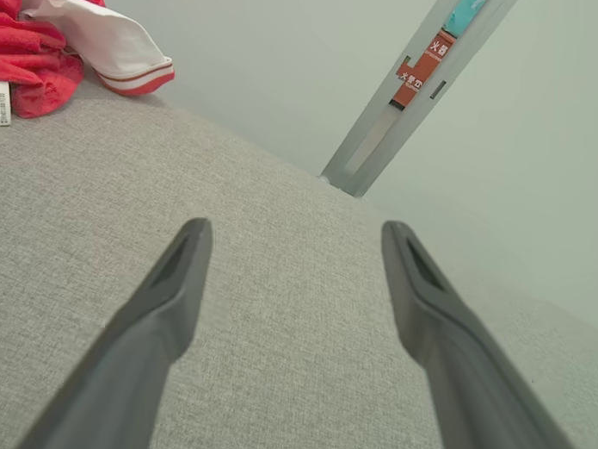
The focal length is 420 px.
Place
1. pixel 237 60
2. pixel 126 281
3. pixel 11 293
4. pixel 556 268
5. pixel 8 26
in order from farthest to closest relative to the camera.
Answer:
pixel 556 268
pixel 237 60
pixel 8 26
pixel 126 281
pixel 11 293

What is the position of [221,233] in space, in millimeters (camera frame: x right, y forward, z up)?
(-57, 314, -7)

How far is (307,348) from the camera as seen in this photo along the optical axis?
0.903ft

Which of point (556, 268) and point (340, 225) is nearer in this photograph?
point (340, 225)

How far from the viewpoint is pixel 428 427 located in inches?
11.01

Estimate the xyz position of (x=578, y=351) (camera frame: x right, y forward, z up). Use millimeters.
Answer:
(333, 508, -150)

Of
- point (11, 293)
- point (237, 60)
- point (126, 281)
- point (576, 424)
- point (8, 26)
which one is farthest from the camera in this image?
point (237, 60)

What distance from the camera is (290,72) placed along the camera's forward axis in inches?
27.80

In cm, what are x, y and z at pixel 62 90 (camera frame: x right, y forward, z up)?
(-18.7, 32.1, 10.6)

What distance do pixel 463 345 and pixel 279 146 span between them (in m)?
0.731

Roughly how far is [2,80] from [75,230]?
0.402ft

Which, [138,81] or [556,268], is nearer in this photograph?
[138,81]

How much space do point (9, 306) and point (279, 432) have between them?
0.151m

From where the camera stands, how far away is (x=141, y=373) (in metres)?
0.068

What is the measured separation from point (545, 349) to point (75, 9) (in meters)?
0.549

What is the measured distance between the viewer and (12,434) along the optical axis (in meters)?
0.167

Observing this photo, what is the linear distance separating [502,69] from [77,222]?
695 mm

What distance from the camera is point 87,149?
0.307 meters

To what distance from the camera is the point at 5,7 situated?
0.297 m

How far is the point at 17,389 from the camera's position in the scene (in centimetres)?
17.8

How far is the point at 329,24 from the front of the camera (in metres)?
0.662

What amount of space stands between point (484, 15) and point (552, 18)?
0.107m

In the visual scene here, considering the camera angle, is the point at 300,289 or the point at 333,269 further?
the point at 333,269
